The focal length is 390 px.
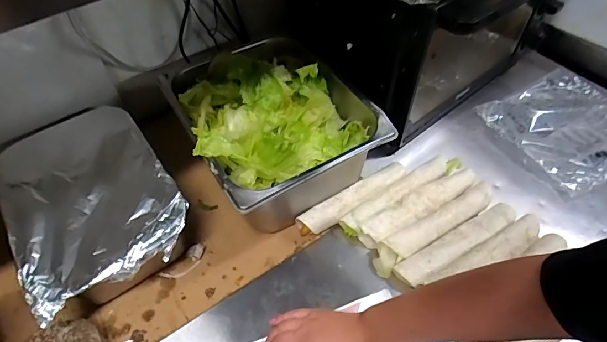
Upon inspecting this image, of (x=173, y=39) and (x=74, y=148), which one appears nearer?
(x=74, y=148)

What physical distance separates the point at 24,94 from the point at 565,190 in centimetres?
92.6

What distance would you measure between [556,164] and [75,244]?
78.4 centimetres

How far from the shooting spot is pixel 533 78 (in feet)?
3.00

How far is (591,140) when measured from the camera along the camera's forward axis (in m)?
0.75

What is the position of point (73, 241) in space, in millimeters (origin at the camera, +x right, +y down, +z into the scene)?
(-307, 94, 526)

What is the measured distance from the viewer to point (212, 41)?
780 millimetres

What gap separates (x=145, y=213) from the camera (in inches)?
21.55

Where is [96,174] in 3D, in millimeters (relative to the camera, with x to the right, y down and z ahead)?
(-310, 5, 590)

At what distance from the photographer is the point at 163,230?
52.7cm

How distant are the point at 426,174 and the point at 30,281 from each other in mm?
594

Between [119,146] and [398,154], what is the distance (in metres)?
0.48

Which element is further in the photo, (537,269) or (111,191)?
(111,191)

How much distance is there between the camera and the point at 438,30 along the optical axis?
0.55m

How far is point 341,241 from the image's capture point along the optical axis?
636 millimetres

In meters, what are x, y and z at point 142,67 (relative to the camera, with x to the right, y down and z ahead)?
(-0.298, -0.192, 0.728)

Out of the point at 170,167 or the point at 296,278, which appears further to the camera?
the point at 170,167

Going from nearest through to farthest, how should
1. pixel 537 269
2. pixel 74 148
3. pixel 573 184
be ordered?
pixel 537 269 → pixel 74 148 → pixel 573 184

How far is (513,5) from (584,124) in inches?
13.86

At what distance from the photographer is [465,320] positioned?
40.0cm

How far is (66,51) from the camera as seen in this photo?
0.64 metres

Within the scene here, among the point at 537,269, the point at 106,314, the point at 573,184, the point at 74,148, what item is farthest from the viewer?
the point at 573,184

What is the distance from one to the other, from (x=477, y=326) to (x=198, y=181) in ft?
1.61
